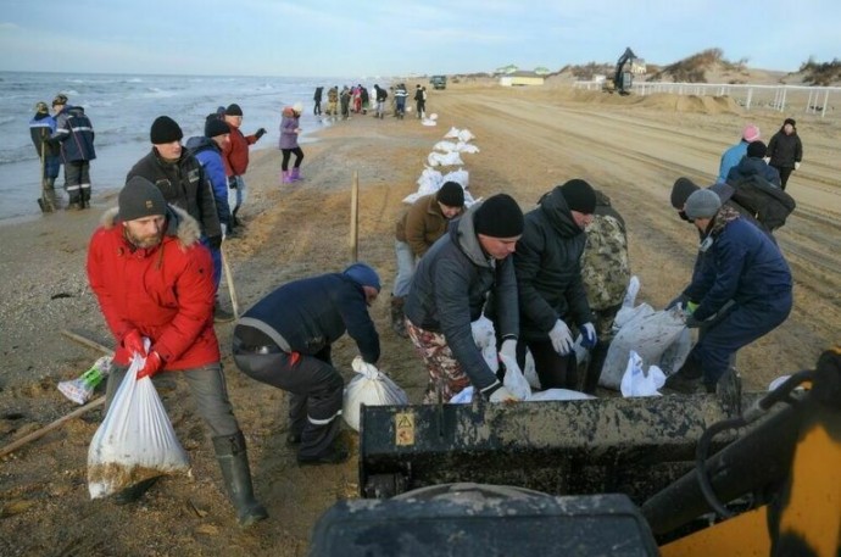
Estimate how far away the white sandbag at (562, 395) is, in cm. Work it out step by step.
Edge pixels: (529, 397), (595, 397)
Actual span: about 35.8 cm
Span in pixels = 595 - 529 = 66 px
Focal length: about 620 px
Depth = focal length * actual span / span in pixels = 620 * 35.8 / 66 = 336.3 cm
